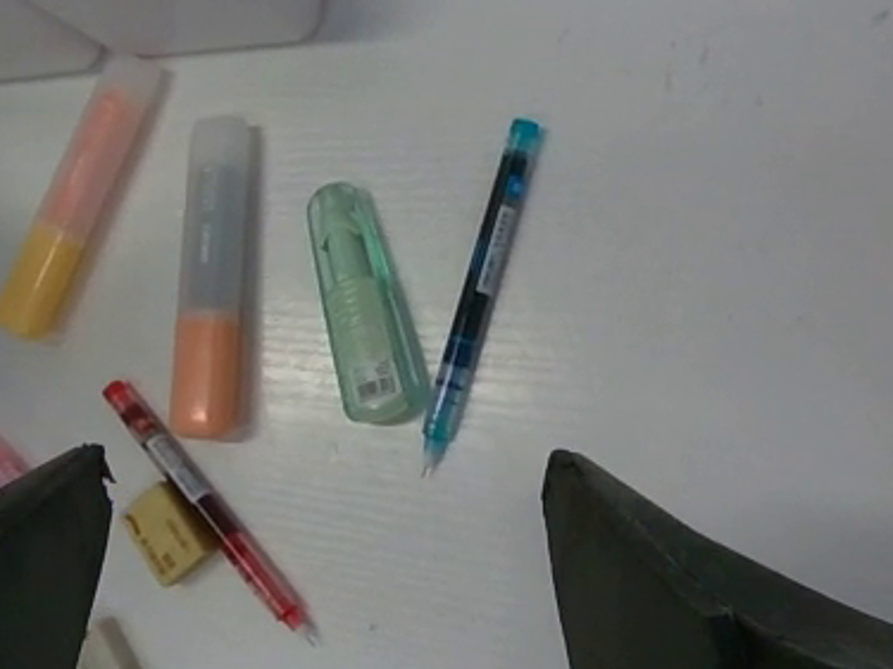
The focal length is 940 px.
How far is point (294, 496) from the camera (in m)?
0.331
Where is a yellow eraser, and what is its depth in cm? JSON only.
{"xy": [172, 539], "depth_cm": 33.3}
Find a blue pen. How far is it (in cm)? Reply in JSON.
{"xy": [463, 351], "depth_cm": 30.9}
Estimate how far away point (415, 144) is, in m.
0.328
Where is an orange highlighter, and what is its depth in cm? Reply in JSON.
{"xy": [29, 308], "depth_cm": 35.7}
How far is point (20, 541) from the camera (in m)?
0.112
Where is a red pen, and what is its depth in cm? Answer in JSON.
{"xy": [139, 420], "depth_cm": 34.7}
